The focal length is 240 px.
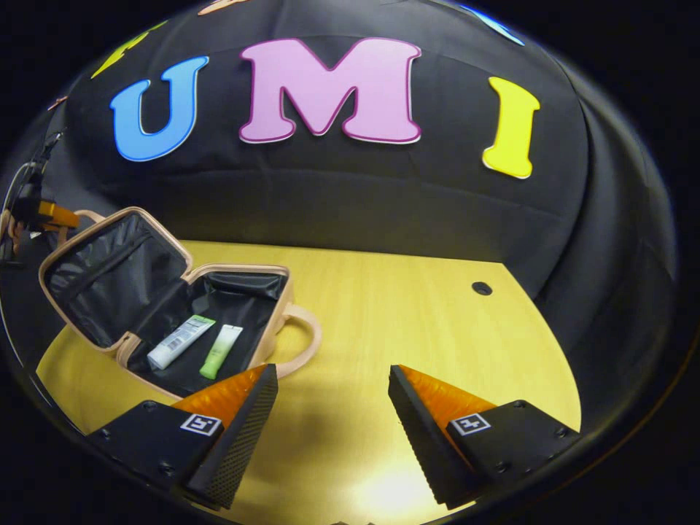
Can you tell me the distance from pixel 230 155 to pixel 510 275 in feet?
2.622

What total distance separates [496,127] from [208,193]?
2.290 ft

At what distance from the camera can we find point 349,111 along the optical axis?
359 millimetres

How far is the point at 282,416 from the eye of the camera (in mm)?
236

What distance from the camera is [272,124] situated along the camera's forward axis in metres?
0.362

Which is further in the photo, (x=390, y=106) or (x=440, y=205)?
(x=440, y=205)

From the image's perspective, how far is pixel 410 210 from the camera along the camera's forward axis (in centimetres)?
51.8

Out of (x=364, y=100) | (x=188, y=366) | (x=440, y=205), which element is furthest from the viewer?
(x=440, y=205)

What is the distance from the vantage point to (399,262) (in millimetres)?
600

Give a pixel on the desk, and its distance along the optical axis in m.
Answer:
(414, 321), 0.422 m

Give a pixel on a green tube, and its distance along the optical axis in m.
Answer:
[222, 351], 0.316 m

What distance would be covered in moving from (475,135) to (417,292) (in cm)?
42.3

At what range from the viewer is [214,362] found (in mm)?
293

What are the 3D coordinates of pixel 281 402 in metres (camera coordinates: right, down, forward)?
(-0.090, 0.218, 0.257)

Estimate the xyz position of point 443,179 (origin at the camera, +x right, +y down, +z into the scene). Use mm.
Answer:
(210, -208, 458)

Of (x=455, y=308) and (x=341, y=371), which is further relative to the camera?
(x=455, y=308)

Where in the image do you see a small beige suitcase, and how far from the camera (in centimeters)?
(247, 303), 42.8 centimeters

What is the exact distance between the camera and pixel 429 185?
1.545 feet

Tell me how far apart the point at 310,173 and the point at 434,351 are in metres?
0.453

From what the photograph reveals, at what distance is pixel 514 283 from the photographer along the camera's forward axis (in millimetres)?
538

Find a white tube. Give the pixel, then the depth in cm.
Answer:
[179, 341], 30.2 cm
